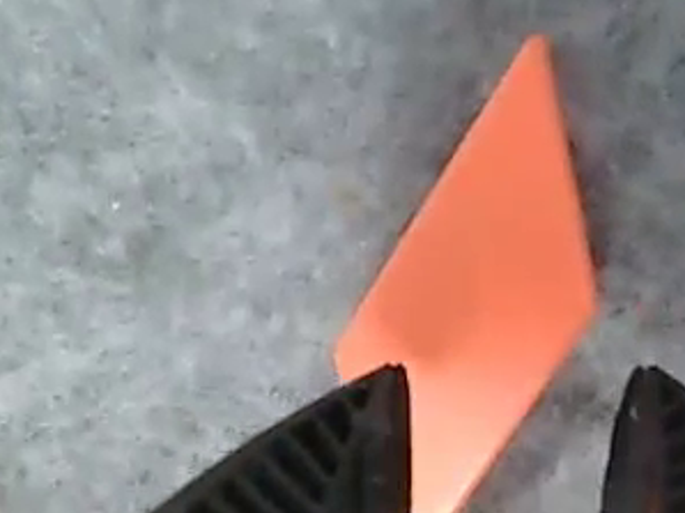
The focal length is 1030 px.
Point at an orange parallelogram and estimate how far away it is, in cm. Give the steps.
Location: (481, 300)
Edges: (387, 262), (554, 368)
Apparent span = √((554 - 387)² + (368 - 262)²) = 198 px
Physical span ≈ 2.6 cm
Depth = focal length × physical span / apparent span = 1030 × 2.6 / 198 = 13.5 cm
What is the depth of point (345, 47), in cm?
14.2
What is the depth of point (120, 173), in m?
0.151
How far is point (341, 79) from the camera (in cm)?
14.3
